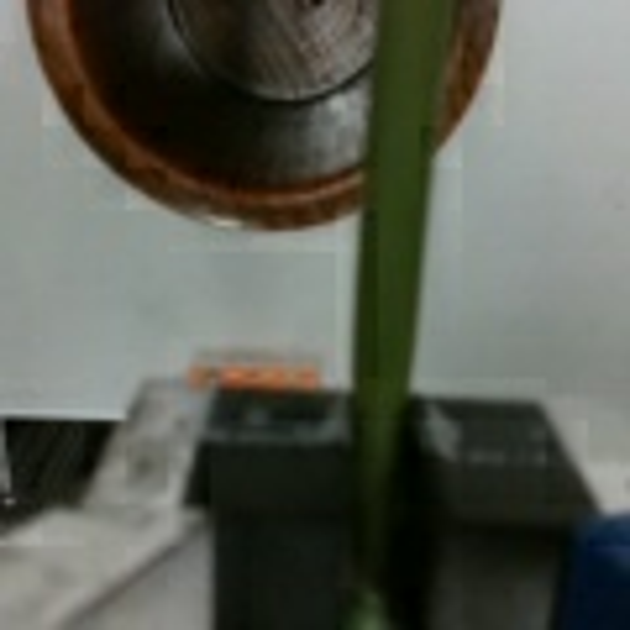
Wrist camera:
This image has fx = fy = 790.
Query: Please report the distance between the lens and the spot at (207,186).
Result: 16.6cm
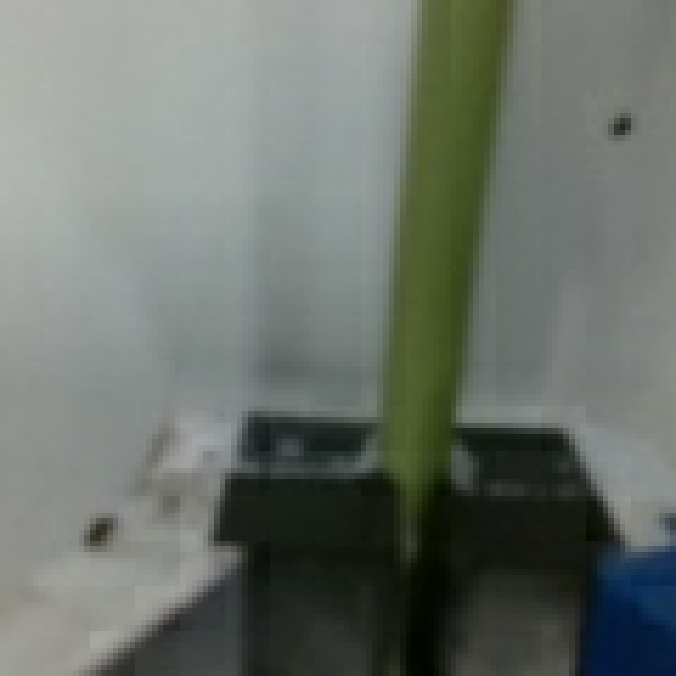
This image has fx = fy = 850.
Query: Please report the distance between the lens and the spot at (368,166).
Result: 6.5cm
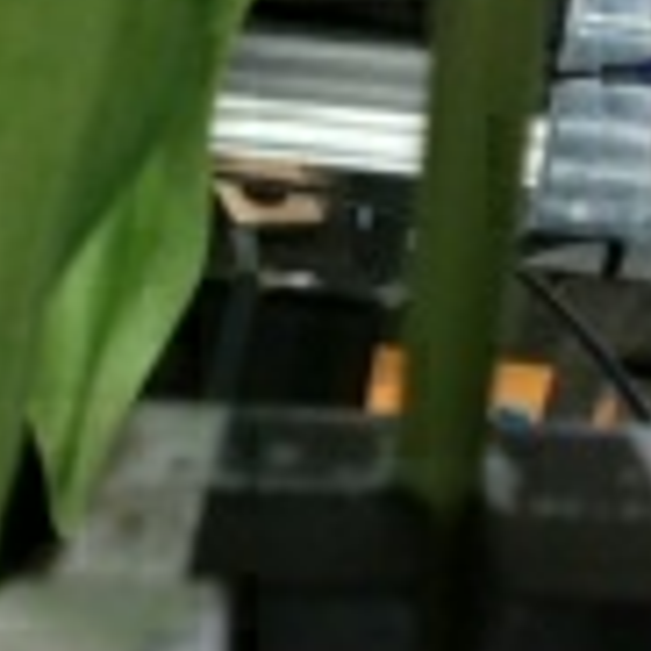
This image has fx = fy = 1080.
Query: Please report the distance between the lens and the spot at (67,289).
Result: 10.3cm
